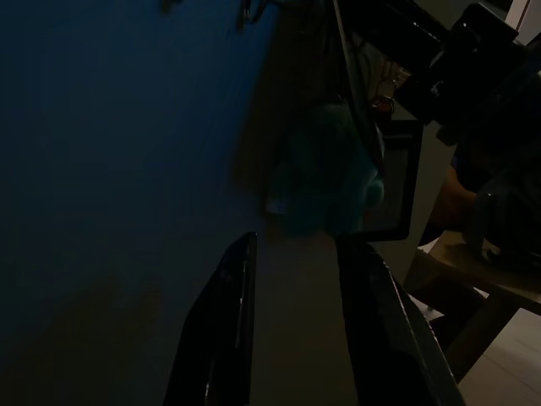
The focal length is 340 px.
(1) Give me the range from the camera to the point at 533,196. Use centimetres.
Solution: That's 18.8cm.
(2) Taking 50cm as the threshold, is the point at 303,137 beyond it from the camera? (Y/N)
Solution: N
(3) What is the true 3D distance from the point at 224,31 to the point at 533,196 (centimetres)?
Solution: Approximately 19.4cm.
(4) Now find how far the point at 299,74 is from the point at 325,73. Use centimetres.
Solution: I get 2.1cm.
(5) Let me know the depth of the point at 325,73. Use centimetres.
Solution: Somewhere near 22.1cm.
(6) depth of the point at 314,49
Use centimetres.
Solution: 21.0cm from the camera.
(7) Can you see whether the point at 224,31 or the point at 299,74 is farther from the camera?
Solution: It's the point at 299,74.
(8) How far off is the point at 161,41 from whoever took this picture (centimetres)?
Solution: Somewhere near 16.0cm.
